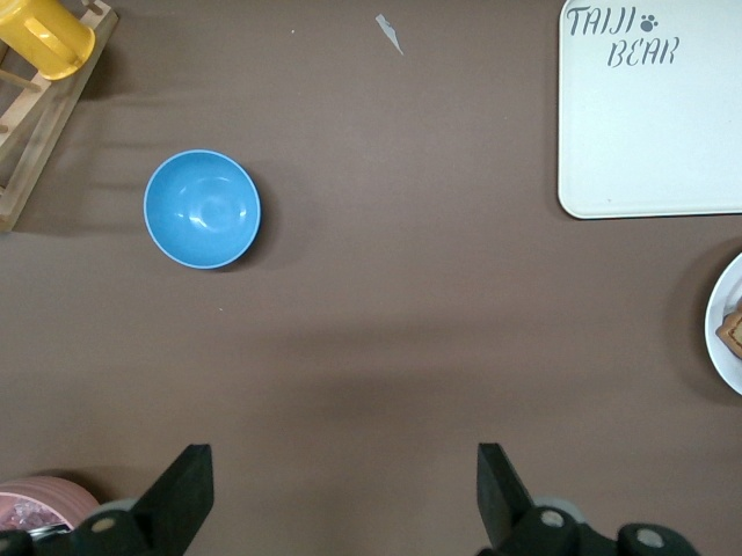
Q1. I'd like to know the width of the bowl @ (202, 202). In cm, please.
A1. 13.0 cm.

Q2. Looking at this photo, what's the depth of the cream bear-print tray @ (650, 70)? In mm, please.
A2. 529 mm.

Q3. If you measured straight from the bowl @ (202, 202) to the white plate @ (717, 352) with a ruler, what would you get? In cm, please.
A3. 66.4 cm.

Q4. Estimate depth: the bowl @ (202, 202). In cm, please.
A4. 54.5 cm.

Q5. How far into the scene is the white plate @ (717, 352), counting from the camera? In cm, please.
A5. 55.6 cm.

